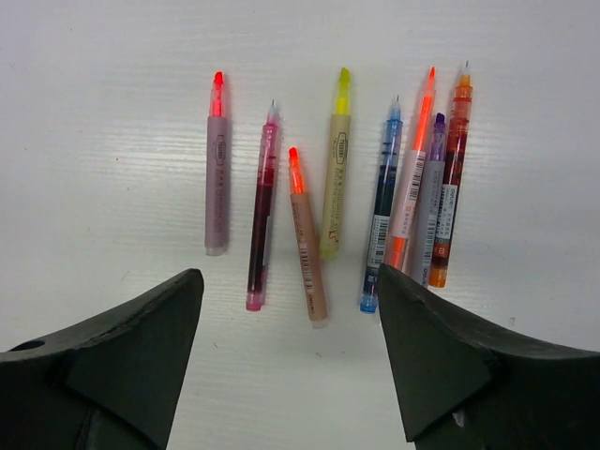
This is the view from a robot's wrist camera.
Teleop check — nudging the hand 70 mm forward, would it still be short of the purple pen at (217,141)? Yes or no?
yes
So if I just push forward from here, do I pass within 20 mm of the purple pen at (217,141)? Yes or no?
no
